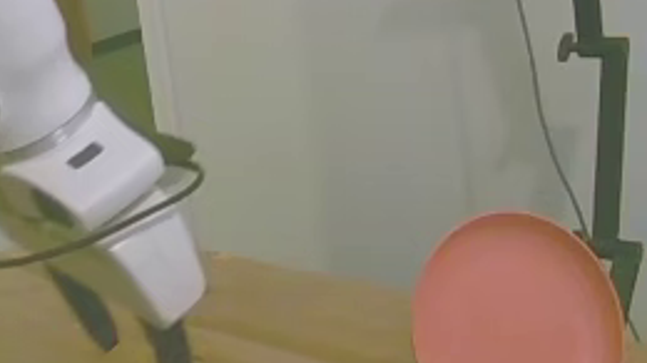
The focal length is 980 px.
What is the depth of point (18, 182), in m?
0.561
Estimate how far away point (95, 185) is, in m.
0.543
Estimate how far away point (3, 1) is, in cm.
52.4
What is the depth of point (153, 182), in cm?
56.0
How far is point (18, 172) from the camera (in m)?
0.559
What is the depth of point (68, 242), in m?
0.617
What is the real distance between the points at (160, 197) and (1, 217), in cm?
17.9
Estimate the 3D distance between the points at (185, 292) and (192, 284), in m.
0.007
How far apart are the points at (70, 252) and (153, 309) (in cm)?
8.3
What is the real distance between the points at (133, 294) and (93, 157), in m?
0.089
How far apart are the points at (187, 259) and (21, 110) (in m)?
0.129
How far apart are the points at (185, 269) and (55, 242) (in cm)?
10.7
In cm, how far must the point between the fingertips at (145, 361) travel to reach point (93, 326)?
4.7
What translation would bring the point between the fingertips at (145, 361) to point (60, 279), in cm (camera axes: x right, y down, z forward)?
-6.0, -5.9, -0.1
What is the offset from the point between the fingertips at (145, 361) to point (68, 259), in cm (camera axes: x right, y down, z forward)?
-4.6, -8.3, -6.4
